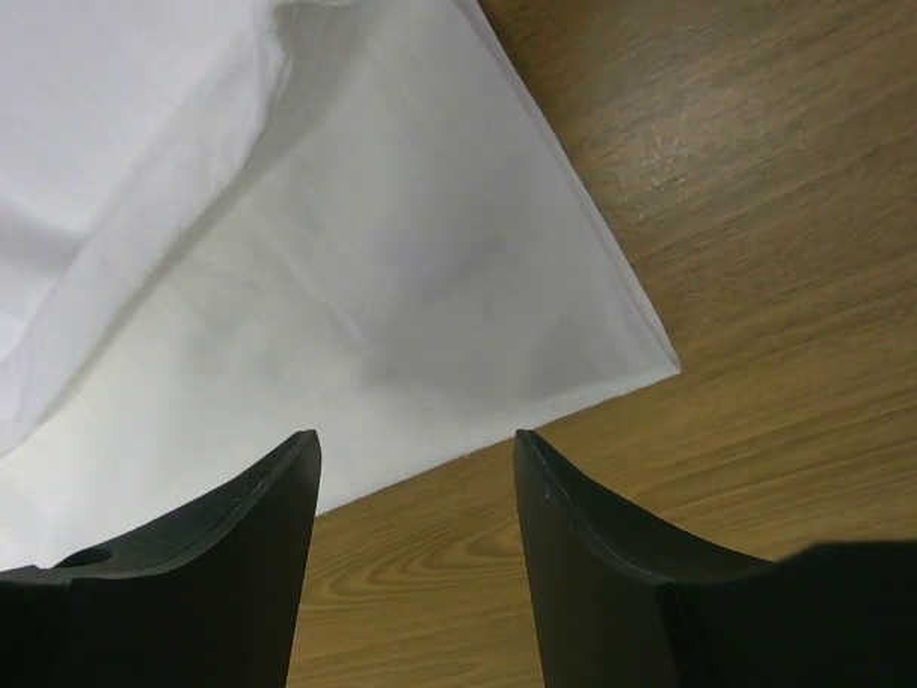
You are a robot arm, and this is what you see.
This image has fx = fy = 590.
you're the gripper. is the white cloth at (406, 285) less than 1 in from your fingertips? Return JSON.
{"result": false}

